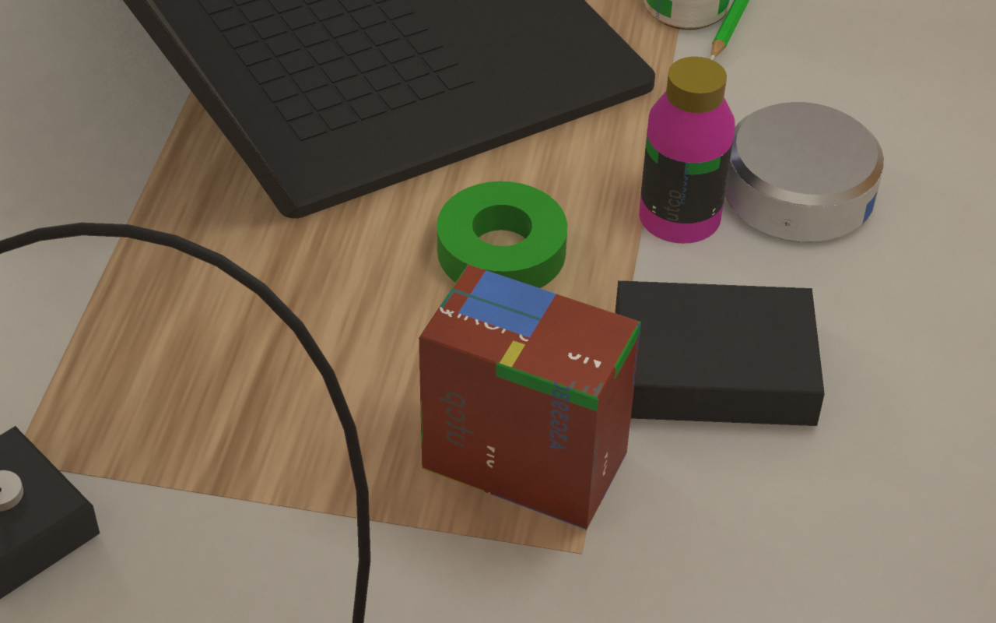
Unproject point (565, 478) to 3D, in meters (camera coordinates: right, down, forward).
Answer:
(0.031, 0.076, 0.795)

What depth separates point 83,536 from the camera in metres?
0.800

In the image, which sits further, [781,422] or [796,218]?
[796,218]

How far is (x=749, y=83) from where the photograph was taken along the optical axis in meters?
1.047

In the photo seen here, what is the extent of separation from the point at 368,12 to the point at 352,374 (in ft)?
0.932

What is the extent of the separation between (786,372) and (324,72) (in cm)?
34.4

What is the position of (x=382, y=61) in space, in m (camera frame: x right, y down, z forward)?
(-0.068, -0.148, 1.034)

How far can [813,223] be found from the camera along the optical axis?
937 millimetres

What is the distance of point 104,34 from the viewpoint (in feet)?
3.510

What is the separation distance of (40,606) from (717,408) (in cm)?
33.1

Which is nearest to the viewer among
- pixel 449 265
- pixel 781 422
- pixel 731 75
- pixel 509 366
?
pixel 509 366

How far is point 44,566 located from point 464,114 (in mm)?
363

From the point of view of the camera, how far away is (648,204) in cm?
94.4

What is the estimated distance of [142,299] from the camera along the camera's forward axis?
0.914 m

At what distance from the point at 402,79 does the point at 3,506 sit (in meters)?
0.368

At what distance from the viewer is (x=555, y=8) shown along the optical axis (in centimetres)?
107.5

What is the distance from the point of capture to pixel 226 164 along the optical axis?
3.243 feet

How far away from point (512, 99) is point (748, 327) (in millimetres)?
225

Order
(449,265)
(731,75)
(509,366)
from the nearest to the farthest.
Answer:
(509,366) < (449,265) < (731,75)

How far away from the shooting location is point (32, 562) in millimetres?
784

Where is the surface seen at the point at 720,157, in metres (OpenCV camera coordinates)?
(0.116, -0.080, 0.912)

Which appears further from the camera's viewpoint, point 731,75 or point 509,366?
point 731,75
